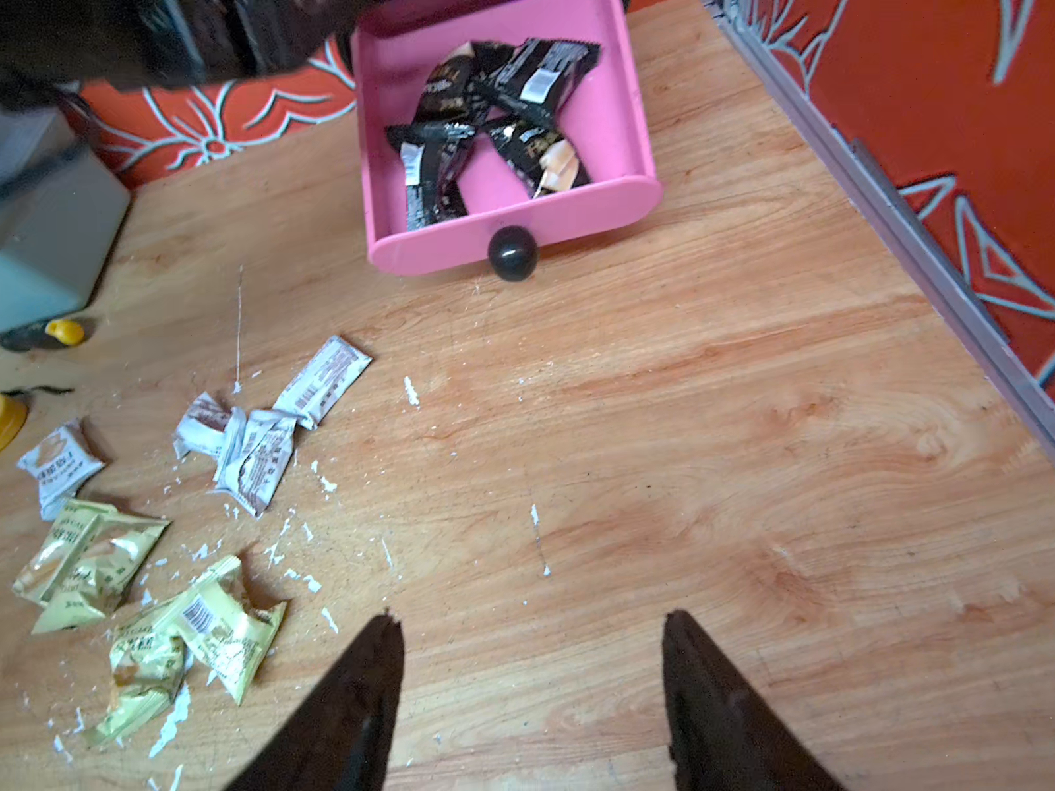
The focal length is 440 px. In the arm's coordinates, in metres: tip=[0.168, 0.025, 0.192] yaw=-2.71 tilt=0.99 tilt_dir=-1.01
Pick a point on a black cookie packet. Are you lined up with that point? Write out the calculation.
Black cookie packet: pixel (531, 146)
Spot straight below the gripper: (596, 648)
Gap right in the image ≈ -0.012 m
Gap up in the image ≈ 0.240 m
Image right, in the arm's axes = (cos(yaw), sin(yaw)) = (cos(-2.71), sin(-2.71)) = (-0.908, -0.418)
Image up, in the arm's axes = (-sin(yaw), cos(yaw)) = (0.418, -0.908)
Move = gap right × image right + gap up × image up = -0.012 × (-0.908, -0.418) + 0.240 × (0.418, -0.908) = (0.111, -0.213) m
Target = tip + move = (0.168, 0.025) + (0.111, -0.213) = (0.279, -0.188) m
Distance to move = √(0.111² + (-0.213)²) = 0.240 m
Lined up (within 0.02 m)? 0.240 ≥ 0.02, so no
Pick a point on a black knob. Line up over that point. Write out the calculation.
Black knob: pixel (513, 248)
Spot straight below the gripper: (596, 648)
Gap right in the image ≈ -0.026 m
Gap up in the image ≈ 0.185 m
Image right, in the arm's axes = (cos(yaw), sin(yaw)) = (cos(-2.71), sin(-2.71)) = (-0.908, -0.418)
Image up, in the arm's axes = (-sin(yaw), cos(yaw)) = (0.418, -0.908)
Move = gap right × image right + gap up × image up = -0.026 × (-0.908, -0.418) + 0.185 × (0.418, -0.908) = (0.101, -0.157) m
Target = tip + move = (0.168, 0.025) + (0.101, -0.157) = (0.269, -0.132) m
Distance to move = √(0.101² + (-0.157)²) = 0.187 m
Lined up before moving (within 0.02 m)? 0.187 ≥ 0.02, so no
